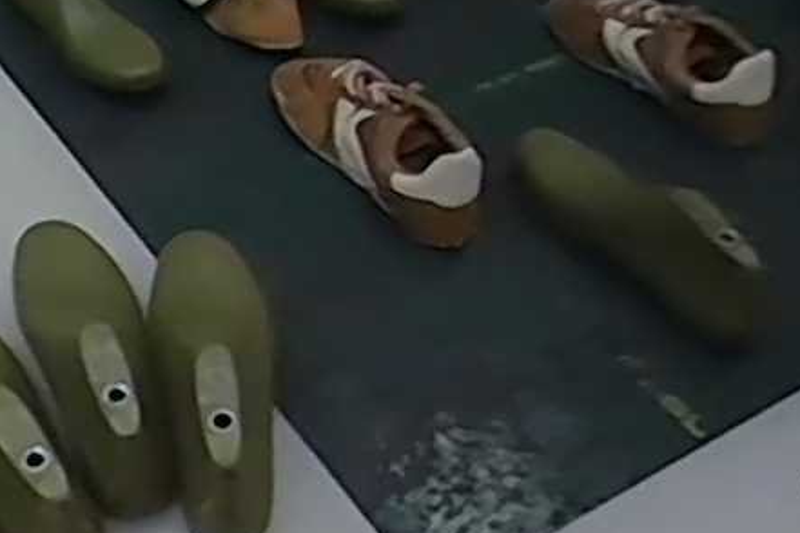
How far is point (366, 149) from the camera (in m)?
1.050
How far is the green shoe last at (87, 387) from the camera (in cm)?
83.8
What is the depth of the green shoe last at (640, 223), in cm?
102.3
